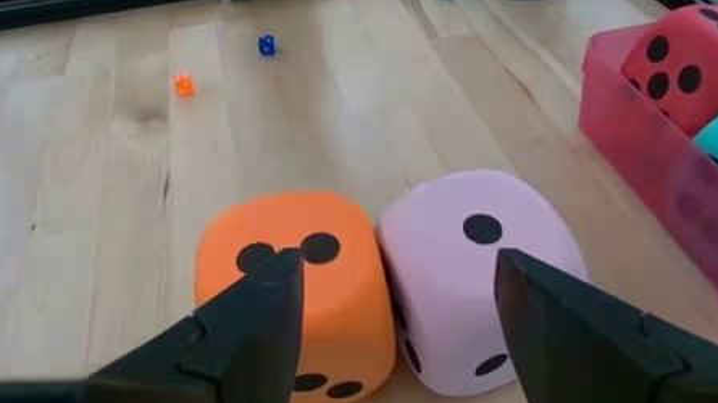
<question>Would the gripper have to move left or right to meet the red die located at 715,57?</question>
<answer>Right</answer>
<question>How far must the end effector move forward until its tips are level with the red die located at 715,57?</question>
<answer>19.8 centimeters</answer>
